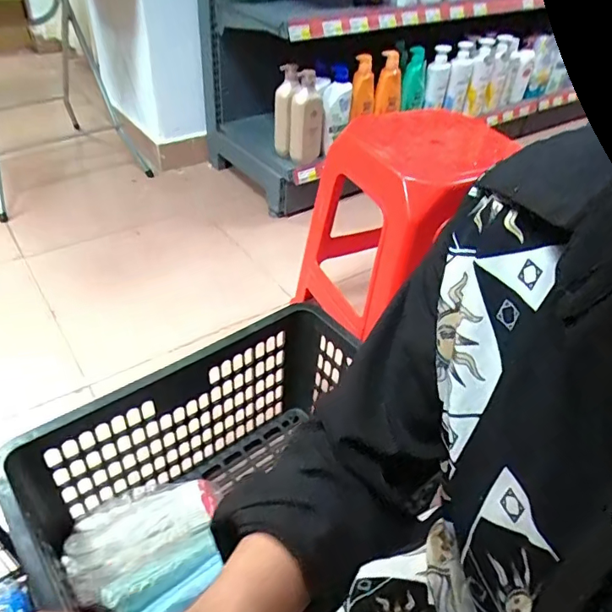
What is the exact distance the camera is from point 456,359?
0.29 metres

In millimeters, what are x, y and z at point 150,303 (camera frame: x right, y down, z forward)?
(-497, -9, 1636)

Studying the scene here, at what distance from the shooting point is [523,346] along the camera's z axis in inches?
10.25

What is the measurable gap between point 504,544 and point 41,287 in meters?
1.41

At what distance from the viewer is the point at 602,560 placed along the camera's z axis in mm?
210

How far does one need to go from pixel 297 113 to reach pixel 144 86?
478mm

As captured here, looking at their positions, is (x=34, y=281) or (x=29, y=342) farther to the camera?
(x=29, y=342)

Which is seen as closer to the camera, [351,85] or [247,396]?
[247,396]

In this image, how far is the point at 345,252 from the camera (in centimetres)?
119.9

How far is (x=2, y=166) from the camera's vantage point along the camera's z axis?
5.059 feet

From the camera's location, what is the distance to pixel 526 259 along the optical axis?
26.3 cm

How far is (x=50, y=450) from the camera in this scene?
65.4 cm

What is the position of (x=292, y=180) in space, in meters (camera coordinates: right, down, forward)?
(-0.037, -0.334, 1.358)

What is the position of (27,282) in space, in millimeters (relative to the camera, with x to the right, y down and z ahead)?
(-741, -62, 1358)

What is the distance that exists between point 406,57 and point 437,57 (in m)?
0.11

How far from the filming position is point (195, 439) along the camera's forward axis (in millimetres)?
824

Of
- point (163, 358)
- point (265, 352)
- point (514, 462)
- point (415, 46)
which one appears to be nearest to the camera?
point (514, 462)

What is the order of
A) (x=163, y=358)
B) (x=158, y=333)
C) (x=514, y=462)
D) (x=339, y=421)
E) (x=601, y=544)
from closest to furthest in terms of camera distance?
(x=601, y=544), (x=514, y=462), (x=339, y=421), (x=163, y=358), (x=158, y=333)

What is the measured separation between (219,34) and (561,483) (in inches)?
55.43

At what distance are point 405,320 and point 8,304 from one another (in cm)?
139.3

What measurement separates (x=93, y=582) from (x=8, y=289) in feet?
3.09

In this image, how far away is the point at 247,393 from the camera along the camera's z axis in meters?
0.85

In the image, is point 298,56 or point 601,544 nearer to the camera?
point 601,544
